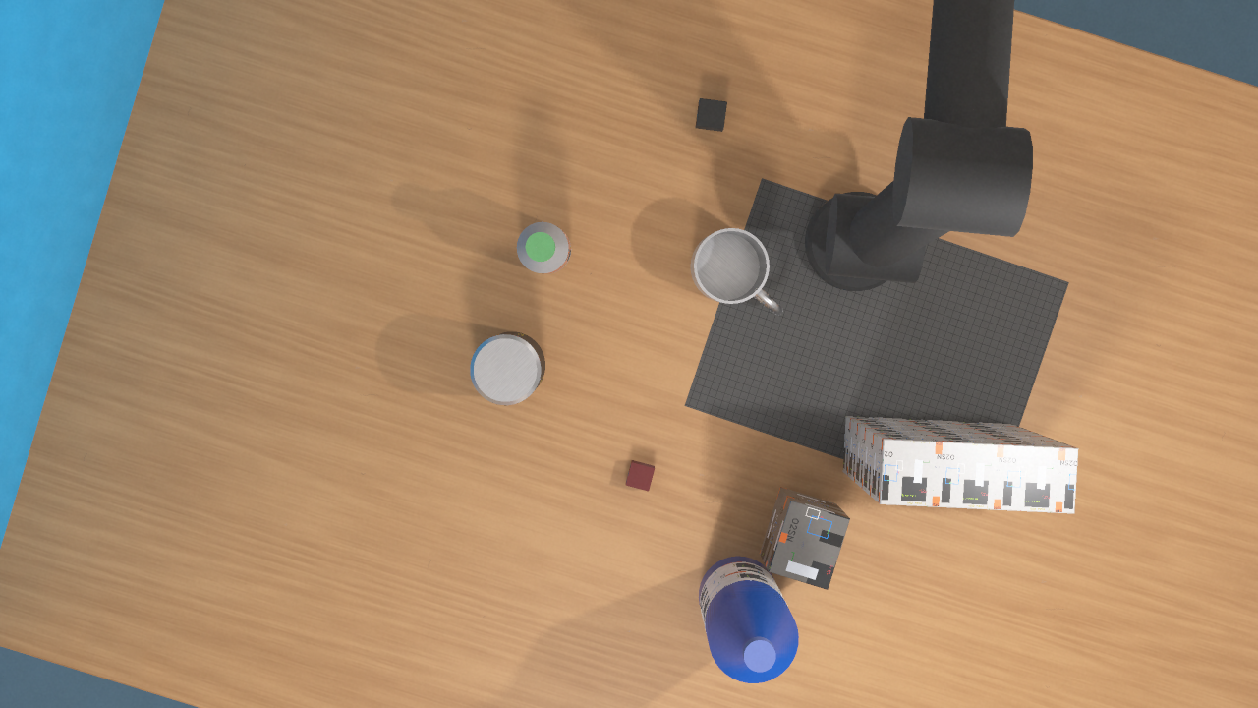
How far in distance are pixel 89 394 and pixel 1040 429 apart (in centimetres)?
104.9

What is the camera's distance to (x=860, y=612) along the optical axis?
192.0 cm

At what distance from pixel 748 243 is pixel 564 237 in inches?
8.77

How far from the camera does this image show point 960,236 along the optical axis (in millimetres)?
1903

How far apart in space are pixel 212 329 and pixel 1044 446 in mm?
900

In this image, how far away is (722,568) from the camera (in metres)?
1.862

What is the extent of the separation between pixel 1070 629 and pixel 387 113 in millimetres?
945

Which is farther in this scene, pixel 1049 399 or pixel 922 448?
pixel 1049 399

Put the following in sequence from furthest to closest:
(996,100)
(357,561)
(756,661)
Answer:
(357,561) → (756,661) → (996,100)

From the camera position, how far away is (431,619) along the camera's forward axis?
1919 millimetres

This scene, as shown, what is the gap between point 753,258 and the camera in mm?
1899

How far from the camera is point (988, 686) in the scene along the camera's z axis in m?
1.923

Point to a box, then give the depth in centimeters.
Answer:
(959, 465), 163.0 centimeters

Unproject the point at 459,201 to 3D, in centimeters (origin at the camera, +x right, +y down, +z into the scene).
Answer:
(-18.6, -16.8, 190.0)

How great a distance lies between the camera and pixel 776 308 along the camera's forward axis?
1.825 metres

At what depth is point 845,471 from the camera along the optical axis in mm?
1888

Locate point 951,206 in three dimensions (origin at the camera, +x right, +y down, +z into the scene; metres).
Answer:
(0.238, -0.109, 1.278)

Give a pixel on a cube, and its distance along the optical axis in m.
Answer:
[640,475], 1.887 m

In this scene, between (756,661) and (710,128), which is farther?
(710,128)
